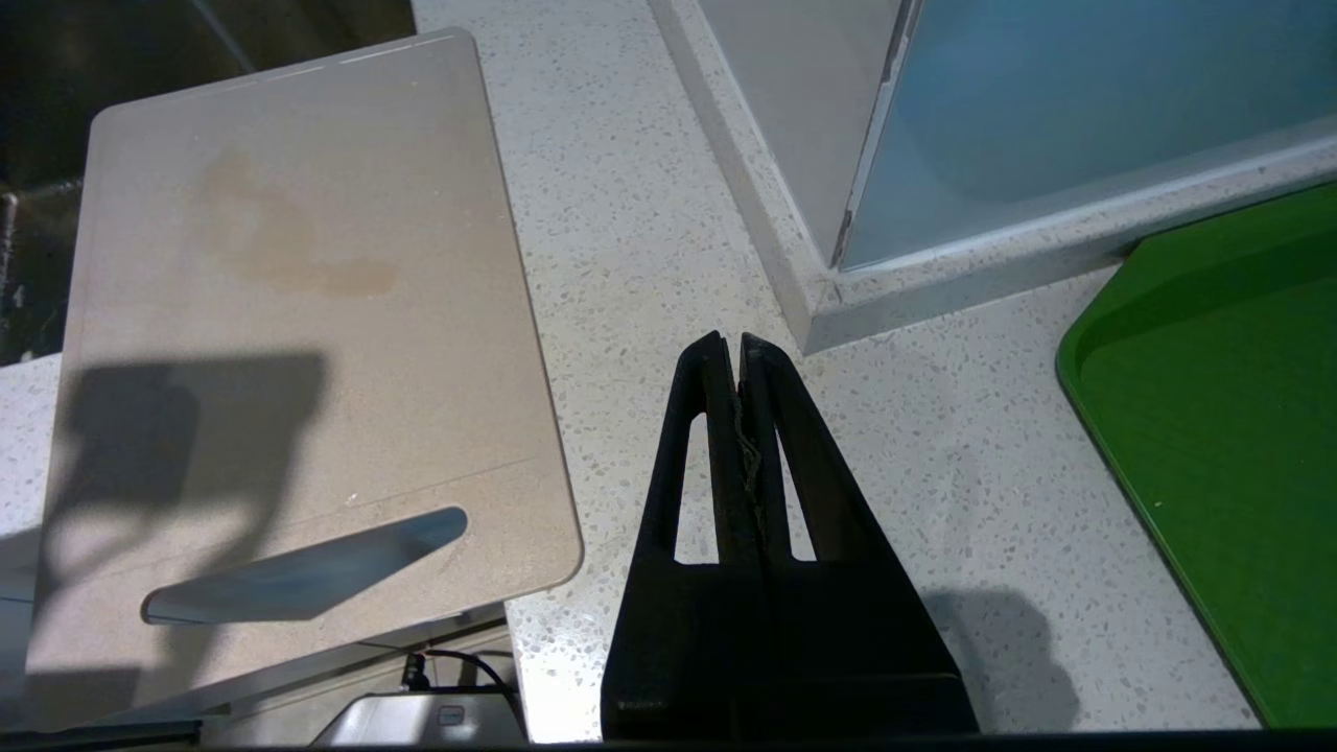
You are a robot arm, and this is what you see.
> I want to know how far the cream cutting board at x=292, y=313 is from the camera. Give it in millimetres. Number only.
398
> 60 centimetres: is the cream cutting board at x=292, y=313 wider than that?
nope
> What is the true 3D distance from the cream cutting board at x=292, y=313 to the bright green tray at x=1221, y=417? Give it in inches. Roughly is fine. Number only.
20
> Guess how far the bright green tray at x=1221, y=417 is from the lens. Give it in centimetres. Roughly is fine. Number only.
34
